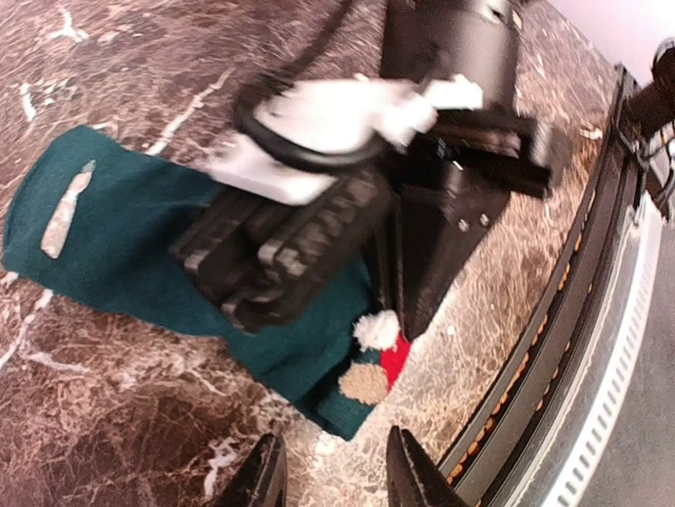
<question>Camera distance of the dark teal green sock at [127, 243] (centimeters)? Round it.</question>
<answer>15</answer>
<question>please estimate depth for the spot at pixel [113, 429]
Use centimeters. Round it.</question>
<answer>13</answer>
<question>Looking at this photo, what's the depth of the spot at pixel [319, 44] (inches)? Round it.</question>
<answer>9</answer>
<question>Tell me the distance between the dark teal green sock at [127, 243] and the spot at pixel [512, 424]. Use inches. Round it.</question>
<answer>9</answer>
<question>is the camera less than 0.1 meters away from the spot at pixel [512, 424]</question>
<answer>No</answer>
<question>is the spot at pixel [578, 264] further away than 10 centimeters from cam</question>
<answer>Yes</answer>
